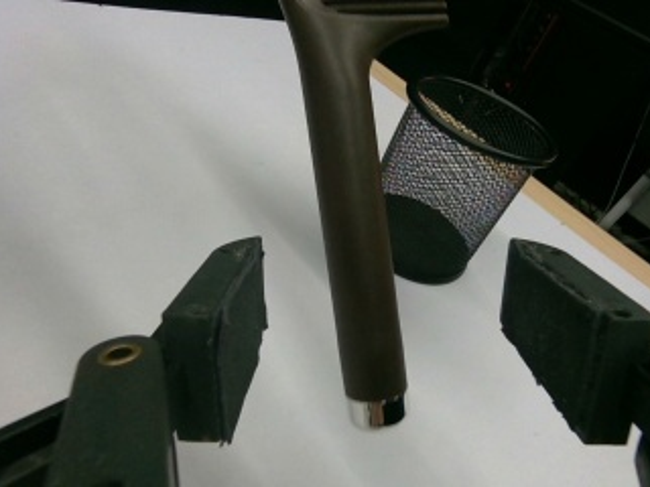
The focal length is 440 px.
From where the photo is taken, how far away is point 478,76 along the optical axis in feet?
5.90

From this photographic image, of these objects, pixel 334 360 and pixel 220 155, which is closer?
pixel 334 360

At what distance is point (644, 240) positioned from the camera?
1.55 metres

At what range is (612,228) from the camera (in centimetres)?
169.2

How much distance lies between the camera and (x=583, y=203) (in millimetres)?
1694

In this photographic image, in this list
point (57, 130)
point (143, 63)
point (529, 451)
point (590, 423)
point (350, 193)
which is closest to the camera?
point (590, 423)

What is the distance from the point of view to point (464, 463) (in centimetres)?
19.4

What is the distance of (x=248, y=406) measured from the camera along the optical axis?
0.608 ft

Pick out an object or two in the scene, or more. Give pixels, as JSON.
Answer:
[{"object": "black mesh cup", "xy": [456, 191]}]

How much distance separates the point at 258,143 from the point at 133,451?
30.0cm

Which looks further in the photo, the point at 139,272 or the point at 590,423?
the point at 139,272

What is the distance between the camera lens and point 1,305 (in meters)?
0.19

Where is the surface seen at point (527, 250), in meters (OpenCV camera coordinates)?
(0.043, 0.001, 0.091)

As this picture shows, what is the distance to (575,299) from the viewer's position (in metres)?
0.07

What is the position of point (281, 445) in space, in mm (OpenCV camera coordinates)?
(-17, 81, 178)

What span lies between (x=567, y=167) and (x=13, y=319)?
5.613 feet

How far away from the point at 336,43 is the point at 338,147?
0.03 meters

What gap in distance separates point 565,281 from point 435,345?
17.0 cm
